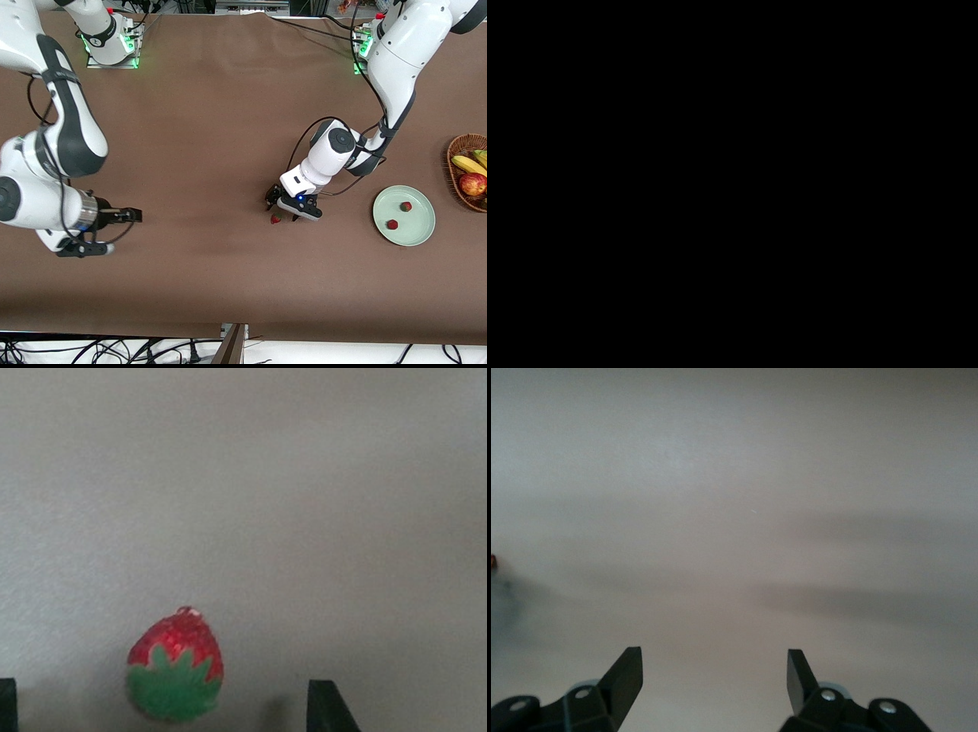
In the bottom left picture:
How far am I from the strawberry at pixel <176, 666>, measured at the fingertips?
Roughly 0.011 m.

